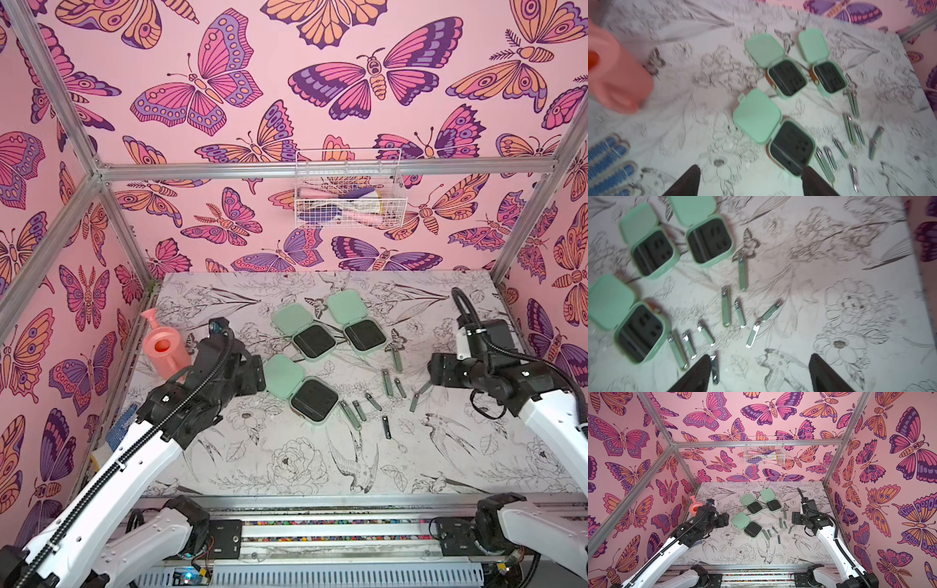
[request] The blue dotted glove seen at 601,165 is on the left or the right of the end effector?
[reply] Left.
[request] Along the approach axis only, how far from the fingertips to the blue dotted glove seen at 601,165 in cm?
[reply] 10.5 cm.
